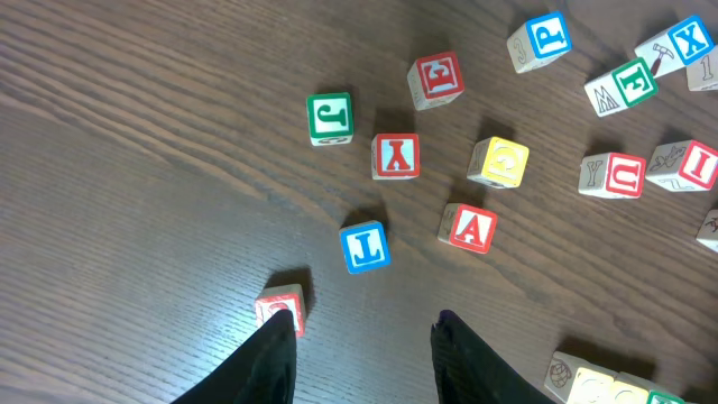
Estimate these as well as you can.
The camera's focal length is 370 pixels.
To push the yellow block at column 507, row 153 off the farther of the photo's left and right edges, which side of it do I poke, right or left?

Right

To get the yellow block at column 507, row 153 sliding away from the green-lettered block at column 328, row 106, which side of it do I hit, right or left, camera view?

Left

